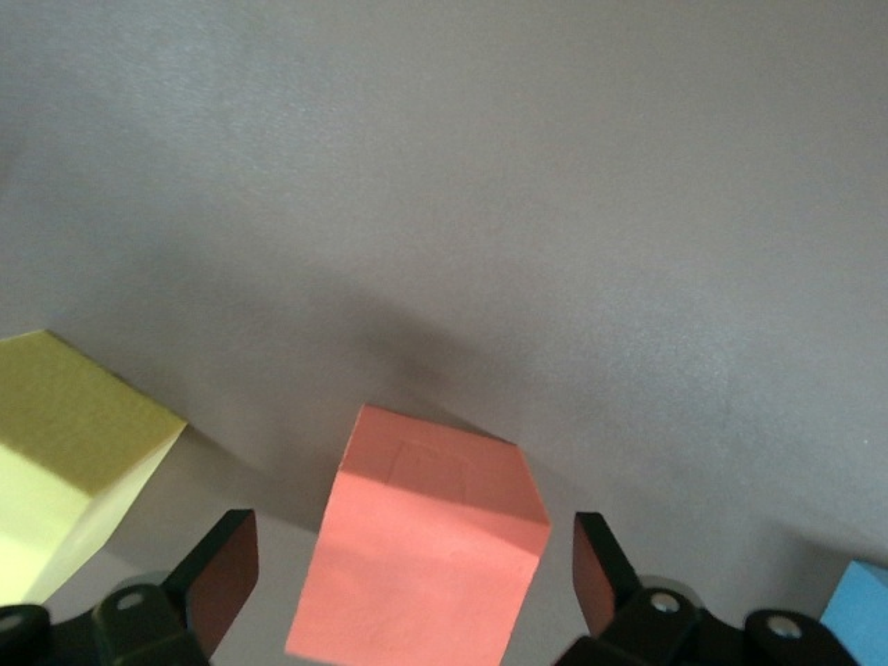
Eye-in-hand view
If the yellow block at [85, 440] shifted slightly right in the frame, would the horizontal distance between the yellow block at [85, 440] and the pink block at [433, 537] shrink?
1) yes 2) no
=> 1) yes
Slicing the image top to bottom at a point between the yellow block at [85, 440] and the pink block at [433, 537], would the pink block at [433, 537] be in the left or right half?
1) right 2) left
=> 1) right
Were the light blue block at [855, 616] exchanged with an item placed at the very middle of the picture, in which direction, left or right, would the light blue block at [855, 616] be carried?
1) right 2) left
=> 2) left
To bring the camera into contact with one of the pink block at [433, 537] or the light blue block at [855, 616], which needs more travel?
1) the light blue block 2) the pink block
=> 1) the light blue block
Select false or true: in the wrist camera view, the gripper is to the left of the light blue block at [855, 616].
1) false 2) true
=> 2) true
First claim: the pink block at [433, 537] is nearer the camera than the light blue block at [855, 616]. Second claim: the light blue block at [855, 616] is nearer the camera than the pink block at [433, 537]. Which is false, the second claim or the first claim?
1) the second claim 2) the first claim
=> 1) the second claim
